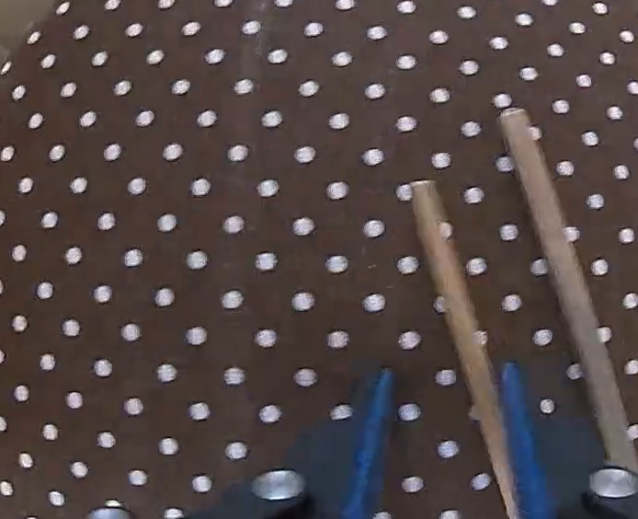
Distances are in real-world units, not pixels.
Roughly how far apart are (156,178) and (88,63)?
3.8 cm

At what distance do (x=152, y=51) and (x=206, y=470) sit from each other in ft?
0.332

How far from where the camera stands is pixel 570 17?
0.137 m

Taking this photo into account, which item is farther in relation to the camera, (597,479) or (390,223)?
(390,223)

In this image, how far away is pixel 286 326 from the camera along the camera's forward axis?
0.127 metres

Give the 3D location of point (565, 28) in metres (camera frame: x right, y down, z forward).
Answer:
(0.066, -0.065, 0.137)

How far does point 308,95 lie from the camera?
0.441 ft

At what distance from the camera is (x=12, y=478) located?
12.1 centimetres

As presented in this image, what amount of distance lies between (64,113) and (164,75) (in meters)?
0.028

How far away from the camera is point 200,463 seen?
0.122 meters

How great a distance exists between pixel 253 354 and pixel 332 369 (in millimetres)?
18

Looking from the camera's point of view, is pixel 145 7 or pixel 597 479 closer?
pixel 597 479

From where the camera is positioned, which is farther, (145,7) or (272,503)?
(145,7)

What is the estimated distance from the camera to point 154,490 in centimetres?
12.1

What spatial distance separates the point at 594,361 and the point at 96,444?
0.120 m

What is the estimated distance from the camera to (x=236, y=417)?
124mm

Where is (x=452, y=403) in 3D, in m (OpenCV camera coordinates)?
(0.030, 0.033, 0.124)

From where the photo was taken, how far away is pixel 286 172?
5.19 inches

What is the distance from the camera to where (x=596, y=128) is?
132mm

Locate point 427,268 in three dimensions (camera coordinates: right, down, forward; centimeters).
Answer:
(2.5, 0.2, 12.8)
